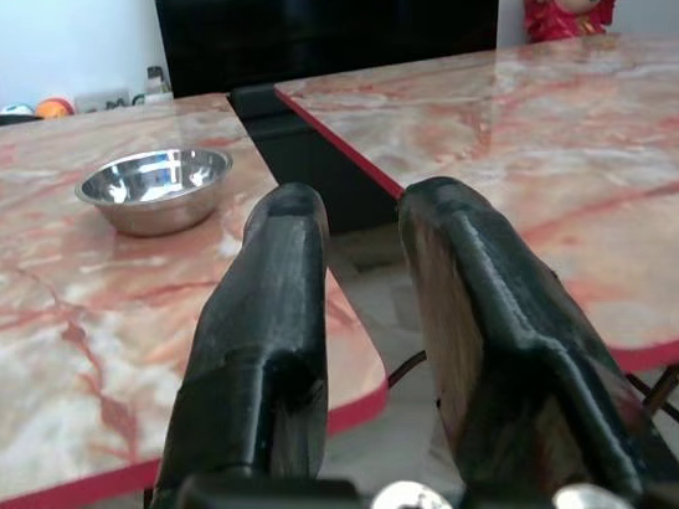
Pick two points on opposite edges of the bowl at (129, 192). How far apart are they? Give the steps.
Actual size ~ 12.3 cm
Endpoints: (76, 192), (225, 192)
Size in the image = 225 - 76 = 149 px
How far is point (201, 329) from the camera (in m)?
0.068
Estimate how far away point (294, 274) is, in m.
0.066
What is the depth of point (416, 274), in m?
0.094
